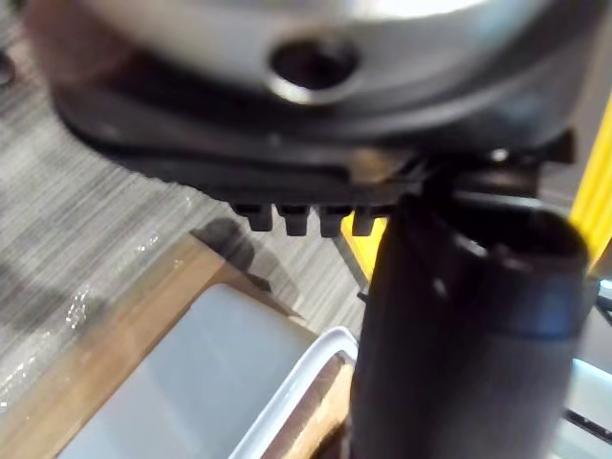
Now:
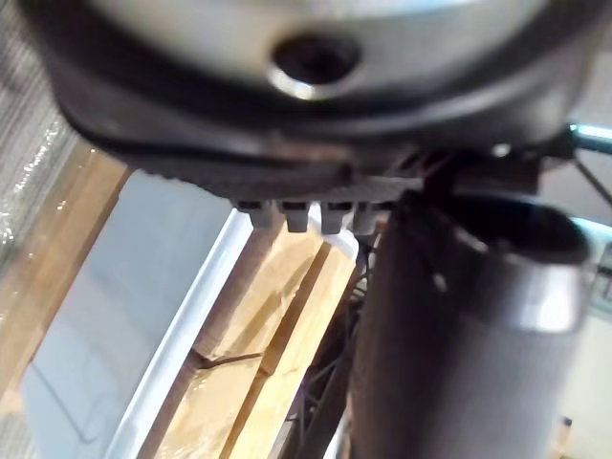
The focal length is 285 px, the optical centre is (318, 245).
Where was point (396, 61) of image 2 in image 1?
moved
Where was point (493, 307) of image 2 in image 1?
moved
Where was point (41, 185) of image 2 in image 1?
[128, 278]
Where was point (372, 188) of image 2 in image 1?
on the gripper
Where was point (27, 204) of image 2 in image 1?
[110, 290]
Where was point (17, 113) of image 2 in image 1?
[133, 221]
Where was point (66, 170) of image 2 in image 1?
[155, 271]
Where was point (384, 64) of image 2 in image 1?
moved
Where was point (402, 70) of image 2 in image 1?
moved
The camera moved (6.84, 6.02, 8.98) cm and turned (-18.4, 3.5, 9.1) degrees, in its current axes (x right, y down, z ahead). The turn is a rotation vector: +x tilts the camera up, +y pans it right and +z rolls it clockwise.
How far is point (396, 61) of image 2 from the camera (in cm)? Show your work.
In image 1: it moved, so can't triangulate
Depth ≈ 3.9 cm
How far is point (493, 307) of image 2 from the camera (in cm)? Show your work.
In image 1: it moved, so can't triangulate
Depth ≈ 4.3 cm
